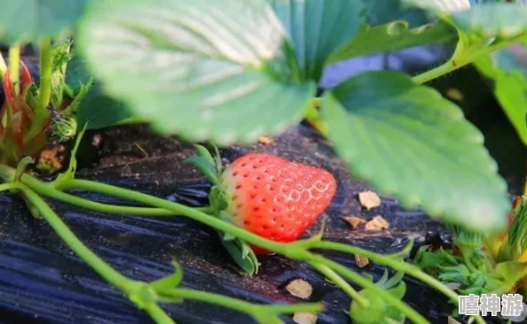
Query: How wide is the green stem at (98,205) where the fingers would close on it?
Result: roughly 0.3 cm
Query: Given the large green leaf at (416,150) and the green stem at (98,205), return the one farther from the camera.
Result: the green stem
Query: Find the distance between the strawberry green calyx at (222,206) and the camera.
Result: roughly 39.0 cm
Query: how long is the strawberry green calyx at (222,206)
Result: roughly 4.8 cm
Query: how far the strawberry green calyx at (222,206) from the strawberry at (263,198)
Result: roughly 1.6 cm
Query: At what distance from the camera does the strawberry at (263,198) appear?
Result: roughly 39.6 cm
